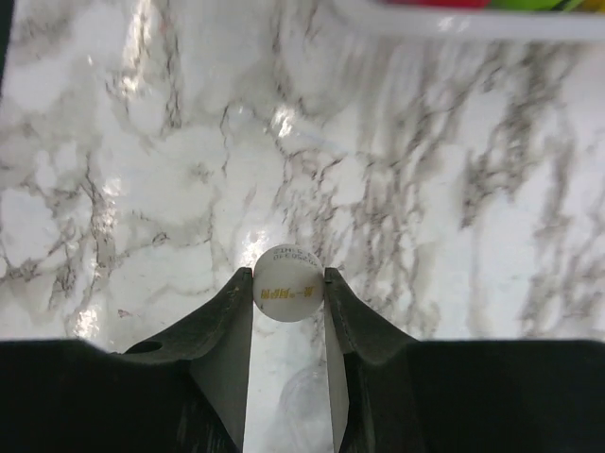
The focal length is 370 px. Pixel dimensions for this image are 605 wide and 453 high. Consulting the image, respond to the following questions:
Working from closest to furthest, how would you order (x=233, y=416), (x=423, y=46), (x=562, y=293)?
(x=233, y=416) → (x=423, y=46) → (x=562, y=293)

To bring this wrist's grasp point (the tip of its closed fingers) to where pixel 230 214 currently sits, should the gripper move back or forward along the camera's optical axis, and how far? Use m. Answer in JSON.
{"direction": "forward", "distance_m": 0.149}

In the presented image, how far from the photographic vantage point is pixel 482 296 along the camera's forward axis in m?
0.362

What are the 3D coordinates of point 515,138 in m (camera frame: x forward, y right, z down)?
(0.334, 0.191, -0.082)

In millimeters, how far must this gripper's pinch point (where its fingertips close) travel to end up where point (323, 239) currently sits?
170

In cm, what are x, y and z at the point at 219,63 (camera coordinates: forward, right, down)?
(27.5, -6.3, -12.3)

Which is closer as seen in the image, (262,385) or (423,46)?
(423,46)

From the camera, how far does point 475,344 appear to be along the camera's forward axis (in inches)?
1.32

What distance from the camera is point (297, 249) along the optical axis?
0.471 ft

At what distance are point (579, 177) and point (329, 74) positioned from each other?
0.265 m

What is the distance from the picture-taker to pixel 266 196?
301 mm

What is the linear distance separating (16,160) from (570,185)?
473 mm

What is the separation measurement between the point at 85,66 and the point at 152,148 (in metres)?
0.070

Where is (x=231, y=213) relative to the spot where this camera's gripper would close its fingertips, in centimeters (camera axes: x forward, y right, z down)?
(14.9, -5.3, -3.1)

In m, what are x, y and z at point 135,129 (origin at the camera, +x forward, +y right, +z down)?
(0.272, -0.125, -0.073)

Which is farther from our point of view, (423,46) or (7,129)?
(423,46)

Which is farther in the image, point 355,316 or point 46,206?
point 46,206

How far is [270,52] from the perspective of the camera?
0.280m

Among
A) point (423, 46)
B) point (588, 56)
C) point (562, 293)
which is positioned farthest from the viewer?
point (562, 293)

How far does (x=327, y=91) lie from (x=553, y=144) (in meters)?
0.223

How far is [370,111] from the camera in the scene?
30.4 centimetres

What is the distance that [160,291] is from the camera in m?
0.300

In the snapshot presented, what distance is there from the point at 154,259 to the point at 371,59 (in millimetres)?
235

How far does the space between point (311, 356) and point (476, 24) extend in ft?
0.920

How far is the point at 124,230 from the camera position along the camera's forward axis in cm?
28.5

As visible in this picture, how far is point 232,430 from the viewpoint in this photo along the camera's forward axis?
87 mm

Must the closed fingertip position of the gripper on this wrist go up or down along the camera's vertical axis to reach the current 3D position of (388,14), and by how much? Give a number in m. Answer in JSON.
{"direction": "up", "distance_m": 0.130}
